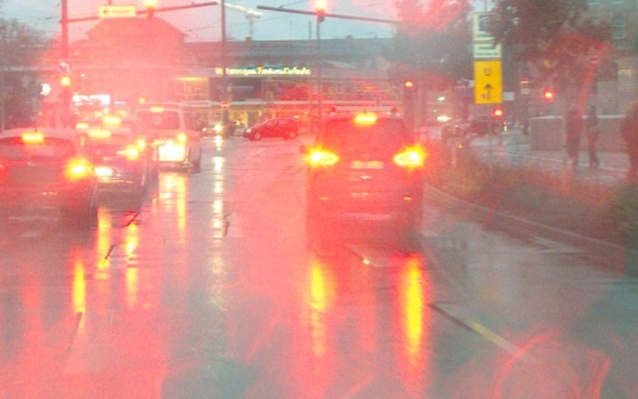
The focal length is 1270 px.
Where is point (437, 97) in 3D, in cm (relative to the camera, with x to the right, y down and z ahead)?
(252, -206, 2691)

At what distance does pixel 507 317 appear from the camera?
2699 centimetres

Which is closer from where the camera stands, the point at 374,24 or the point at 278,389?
the point at 278,389

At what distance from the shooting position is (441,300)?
26.9 m

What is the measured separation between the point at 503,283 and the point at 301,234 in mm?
9120

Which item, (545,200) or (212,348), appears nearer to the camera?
(212,348)

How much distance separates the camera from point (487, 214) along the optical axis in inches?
1058

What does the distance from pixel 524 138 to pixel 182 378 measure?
19.7 metres

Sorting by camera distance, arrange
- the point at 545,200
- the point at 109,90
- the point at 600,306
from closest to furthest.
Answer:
the point at 545,200 < the point at 600,306 < the point at 109,90

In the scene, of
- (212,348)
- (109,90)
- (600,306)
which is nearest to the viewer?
(212,348)

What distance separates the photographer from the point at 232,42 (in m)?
51.3

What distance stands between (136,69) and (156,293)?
8.63 metres

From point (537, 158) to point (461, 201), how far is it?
5.94 feet

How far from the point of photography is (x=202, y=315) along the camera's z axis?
10.6 metres

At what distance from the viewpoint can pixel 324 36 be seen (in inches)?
1060

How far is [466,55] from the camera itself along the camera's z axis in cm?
2676

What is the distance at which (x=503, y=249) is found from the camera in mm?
26773

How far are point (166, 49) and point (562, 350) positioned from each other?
28471mm

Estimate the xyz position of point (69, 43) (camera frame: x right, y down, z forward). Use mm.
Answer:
(-9950, -5929, 50596)

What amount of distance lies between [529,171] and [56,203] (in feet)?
30.8

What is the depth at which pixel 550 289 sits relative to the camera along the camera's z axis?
1049 inches

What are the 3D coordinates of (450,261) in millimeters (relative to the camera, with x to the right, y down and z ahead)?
(2775, 1246, 26932)

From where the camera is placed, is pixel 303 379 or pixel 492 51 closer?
pixel 303 379
